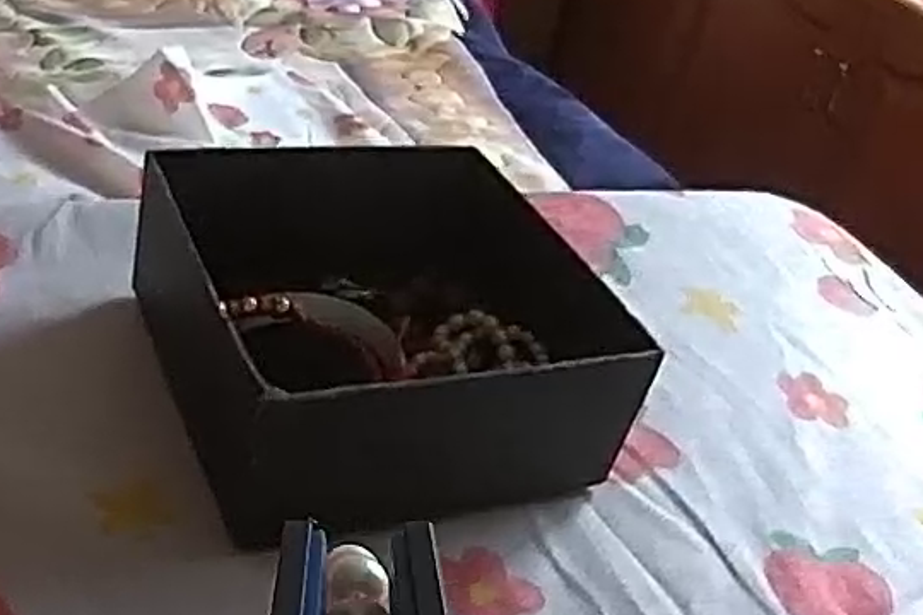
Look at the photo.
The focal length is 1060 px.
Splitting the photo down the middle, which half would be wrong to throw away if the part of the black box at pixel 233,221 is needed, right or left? Left.
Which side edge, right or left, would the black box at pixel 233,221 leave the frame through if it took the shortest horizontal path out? Left.
